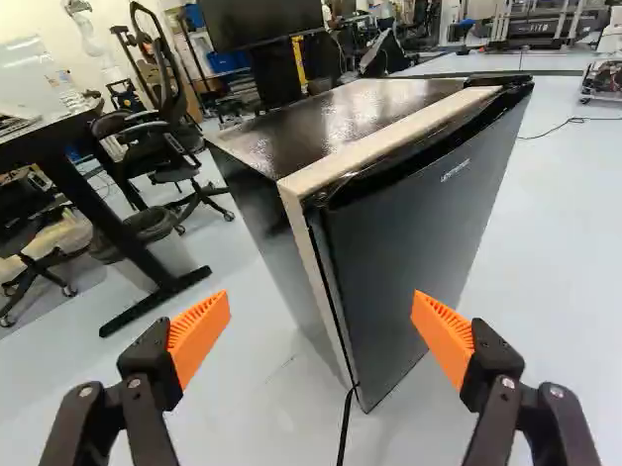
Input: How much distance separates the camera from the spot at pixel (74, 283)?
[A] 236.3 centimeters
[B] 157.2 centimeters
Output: [B]
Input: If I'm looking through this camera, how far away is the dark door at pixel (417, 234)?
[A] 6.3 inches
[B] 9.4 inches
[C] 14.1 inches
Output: [C]
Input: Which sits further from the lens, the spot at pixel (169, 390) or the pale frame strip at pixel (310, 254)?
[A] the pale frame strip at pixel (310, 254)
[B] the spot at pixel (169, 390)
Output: [A]
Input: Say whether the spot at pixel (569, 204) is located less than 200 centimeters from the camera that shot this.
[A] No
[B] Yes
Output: [B]
